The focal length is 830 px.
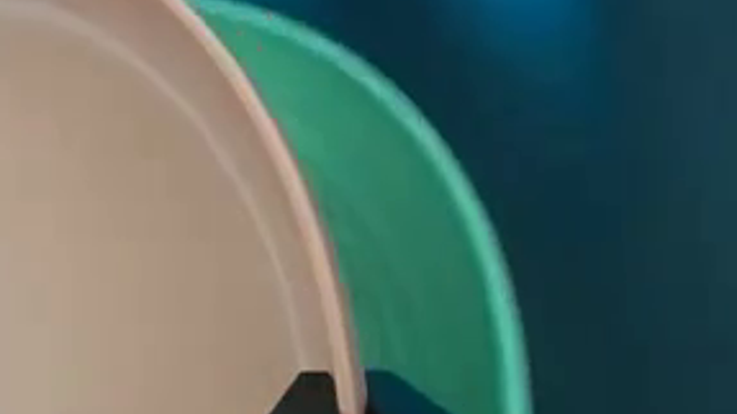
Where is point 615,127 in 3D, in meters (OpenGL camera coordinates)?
(0.062, 0.020, -0.226)

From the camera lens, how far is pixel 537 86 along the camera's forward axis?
0.240 meters

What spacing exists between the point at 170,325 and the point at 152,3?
0.154 feet

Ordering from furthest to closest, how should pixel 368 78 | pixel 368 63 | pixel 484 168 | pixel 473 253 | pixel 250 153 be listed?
pixel 368 63
pixel 484 168
pixel 368 78
pixel 473 253
pixel 250 153

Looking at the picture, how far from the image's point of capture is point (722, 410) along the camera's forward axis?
17.6cm

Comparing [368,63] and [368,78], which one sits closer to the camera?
[368,78]

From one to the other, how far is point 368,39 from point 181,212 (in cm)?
15.4

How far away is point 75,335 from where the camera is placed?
0.420ft

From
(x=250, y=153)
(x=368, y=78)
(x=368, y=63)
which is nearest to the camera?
(x=250, y=153)

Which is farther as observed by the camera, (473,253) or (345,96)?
(345,96)

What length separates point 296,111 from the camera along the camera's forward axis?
19.9 centimetres

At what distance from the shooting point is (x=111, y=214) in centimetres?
12.8

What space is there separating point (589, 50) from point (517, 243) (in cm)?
6.7

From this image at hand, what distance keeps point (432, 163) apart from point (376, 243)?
0.021 m

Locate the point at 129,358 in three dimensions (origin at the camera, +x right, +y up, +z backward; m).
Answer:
(-0.037, -0.024, -0.125)

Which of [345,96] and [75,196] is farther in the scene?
[345,96]

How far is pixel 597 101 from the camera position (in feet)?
0.762

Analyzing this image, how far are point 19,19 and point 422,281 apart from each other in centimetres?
8.8

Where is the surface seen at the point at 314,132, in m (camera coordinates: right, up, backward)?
(-0.013, 0.017, -0.195)

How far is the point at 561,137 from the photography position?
227mm

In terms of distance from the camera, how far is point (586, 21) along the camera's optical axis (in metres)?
0.251

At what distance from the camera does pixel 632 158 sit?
0.718 ft
